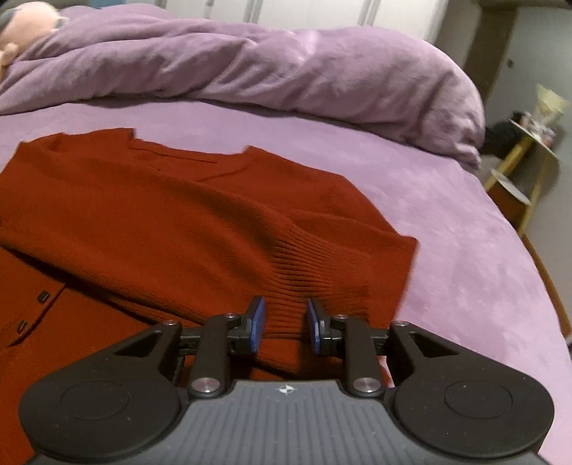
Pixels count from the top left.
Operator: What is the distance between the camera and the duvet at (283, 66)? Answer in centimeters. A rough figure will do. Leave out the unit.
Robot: 42
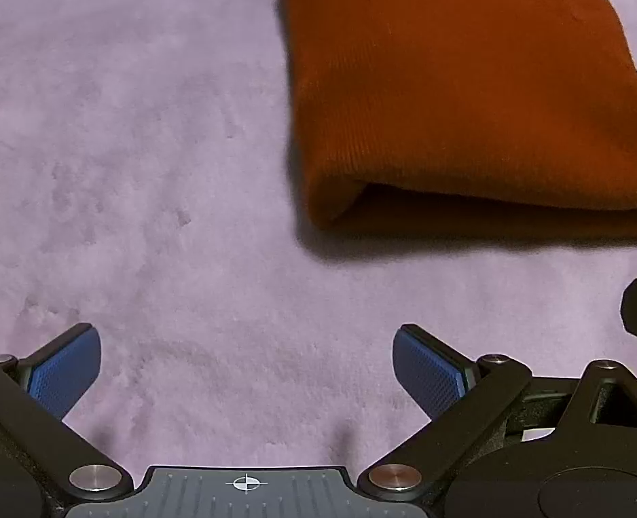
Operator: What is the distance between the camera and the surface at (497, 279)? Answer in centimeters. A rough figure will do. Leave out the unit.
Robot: 22
